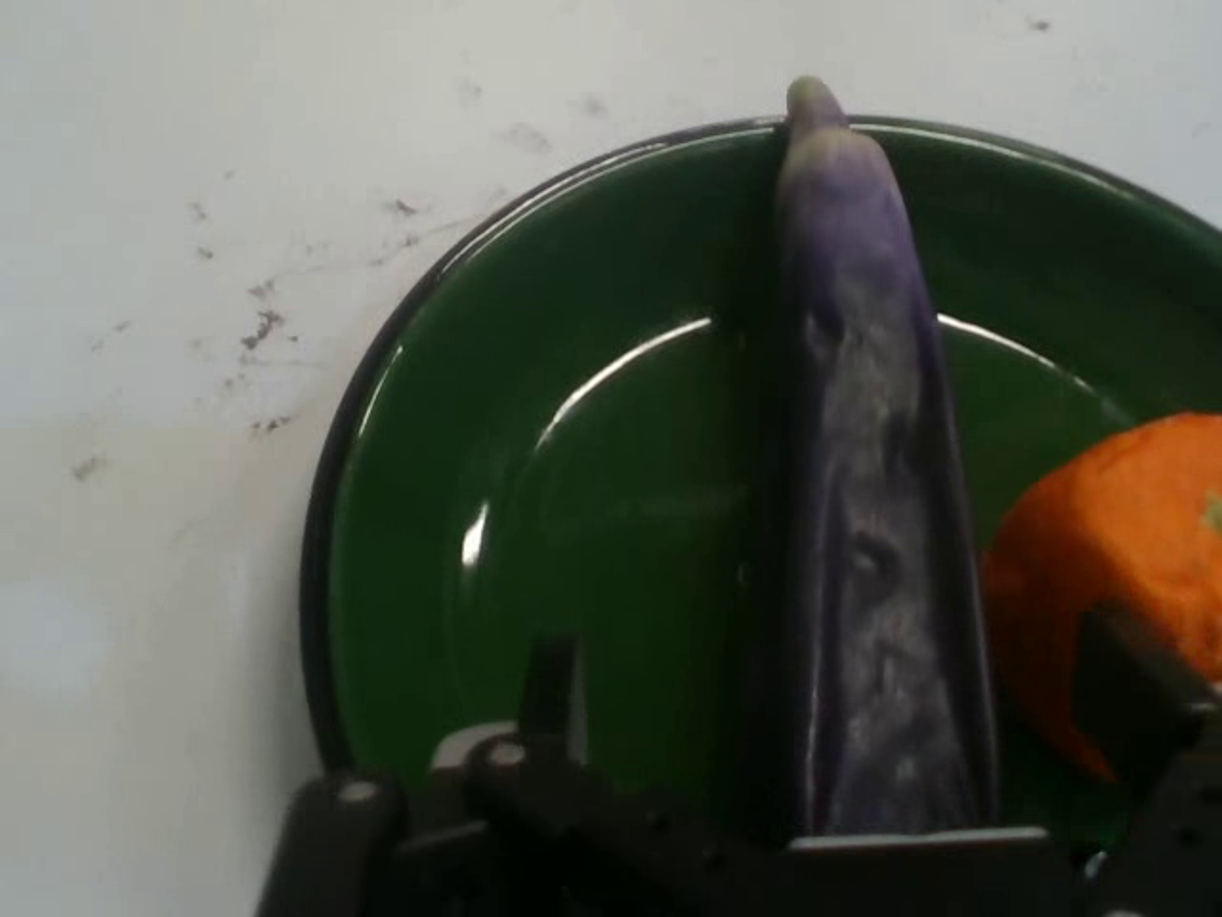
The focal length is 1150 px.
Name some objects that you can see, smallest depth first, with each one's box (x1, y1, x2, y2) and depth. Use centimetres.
1. purple eggplant: [750, 78, 999, 839], 18.4 cm
2. orange fruit: [983, 415, 1222, 776], 19.6 cm
3. green plate: [302, 120, 1222, 837], 25.1 cm

